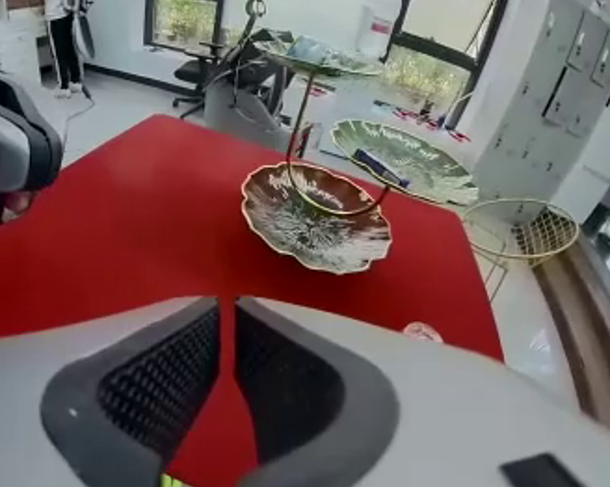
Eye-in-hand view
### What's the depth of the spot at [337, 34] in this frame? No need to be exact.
approx. 2.30 meters

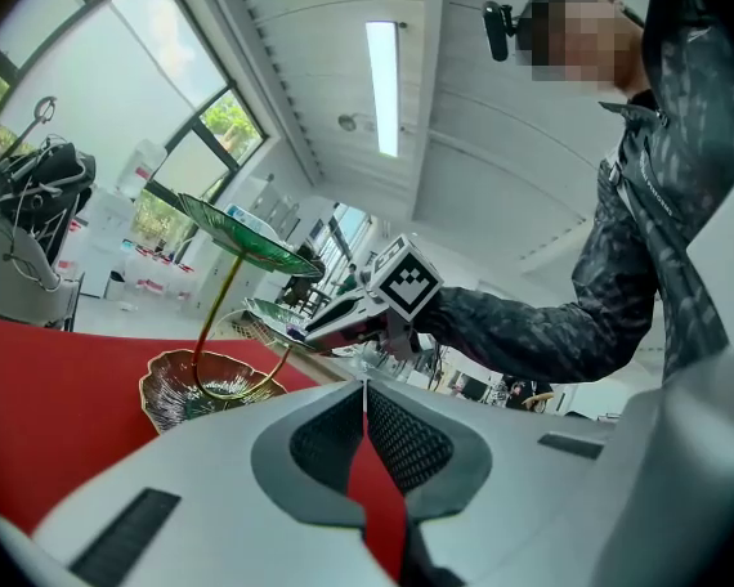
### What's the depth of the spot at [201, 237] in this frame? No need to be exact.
approx. 1.99 meters

